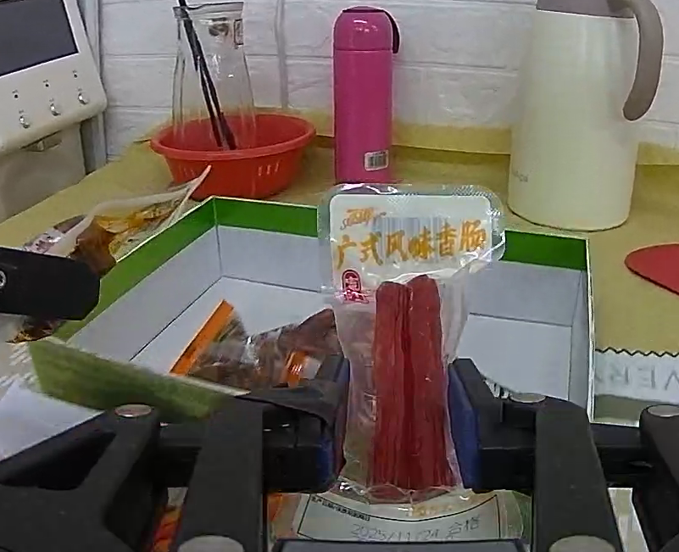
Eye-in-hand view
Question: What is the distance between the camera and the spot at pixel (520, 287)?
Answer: 0.419 m.

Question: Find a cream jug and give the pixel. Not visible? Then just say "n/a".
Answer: (576, 103)

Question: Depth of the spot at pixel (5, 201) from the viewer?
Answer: 0.750 m.

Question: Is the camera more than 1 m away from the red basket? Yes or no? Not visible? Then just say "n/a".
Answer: No.

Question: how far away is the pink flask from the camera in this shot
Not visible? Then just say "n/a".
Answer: 0.643 m.

